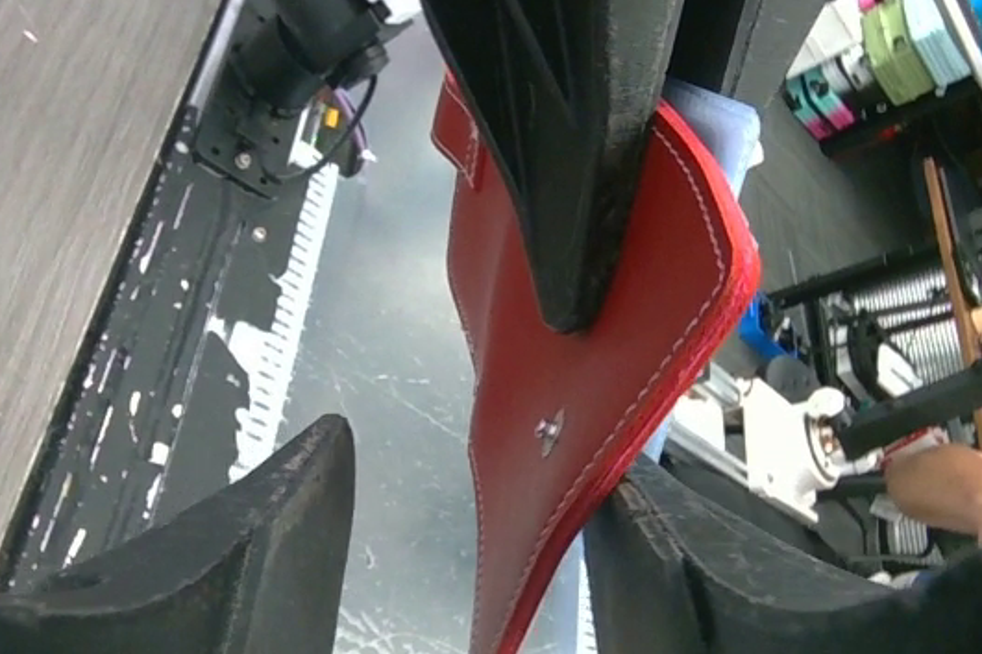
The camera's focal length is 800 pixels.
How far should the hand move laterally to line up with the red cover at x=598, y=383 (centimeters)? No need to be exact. right 2
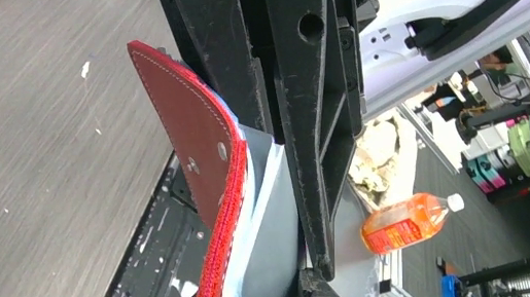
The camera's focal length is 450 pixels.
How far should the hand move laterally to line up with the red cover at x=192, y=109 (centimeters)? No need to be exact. left 2
